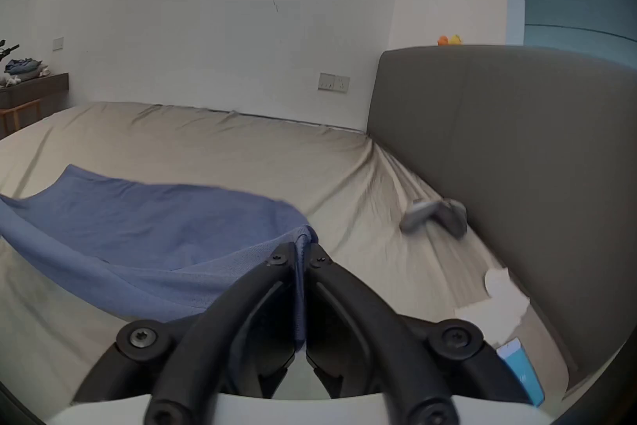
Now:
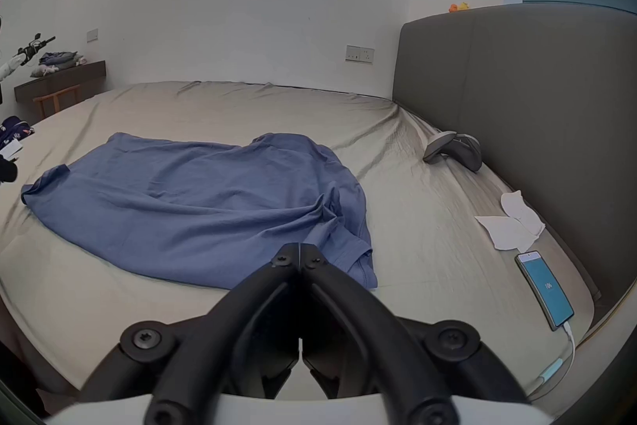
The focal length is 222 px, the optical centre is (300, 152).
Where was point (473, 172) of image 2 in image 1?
[456, 239]
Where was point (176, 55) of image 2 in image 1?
[139, 73]
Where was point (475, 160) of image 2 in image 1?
[459, 226]
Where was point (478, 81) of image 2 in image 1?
[468, 131]
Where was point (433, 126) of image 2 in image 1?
[411, 172]
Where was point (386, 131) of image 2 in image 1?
[358, 185]
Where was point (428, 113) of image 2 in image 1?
[406, 156]
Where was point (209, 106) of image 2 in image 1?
[162, 144]
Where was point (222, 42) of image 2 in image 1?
[186, 62]
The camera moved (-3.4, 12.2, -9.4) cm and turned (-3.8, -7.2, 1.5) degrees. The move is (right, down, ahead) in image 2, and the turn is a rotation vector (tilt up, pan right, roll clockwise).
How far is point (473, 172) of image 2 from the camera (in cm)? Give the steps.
Match in image 1: (456, 239)
Lens distortion: too large to triangulate
Estimated depth ≈ 49.3 cm
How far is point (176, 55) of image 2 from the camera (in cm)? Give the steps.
Match in image 1: (139, 73)
Lens distortion: too large to triangulate
Estimated depth ≈ 129.8 cm
